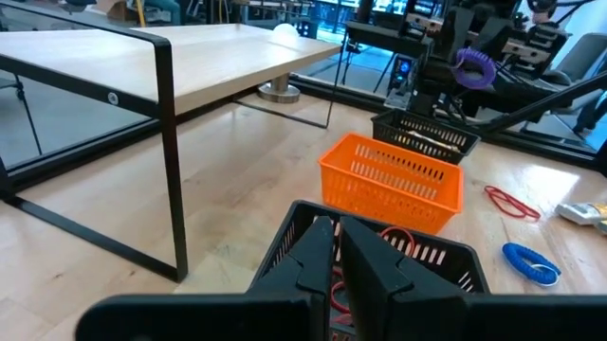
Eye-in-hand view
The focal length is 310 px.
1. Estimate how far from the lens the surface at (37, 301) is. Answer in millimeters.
About 218 millimeters from the camera.
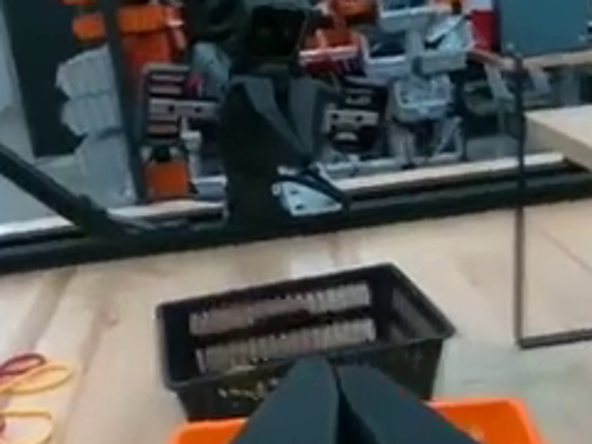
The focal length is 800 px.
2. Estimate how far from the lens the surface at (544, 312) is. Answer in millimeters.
About 552 millimeters from the camera.
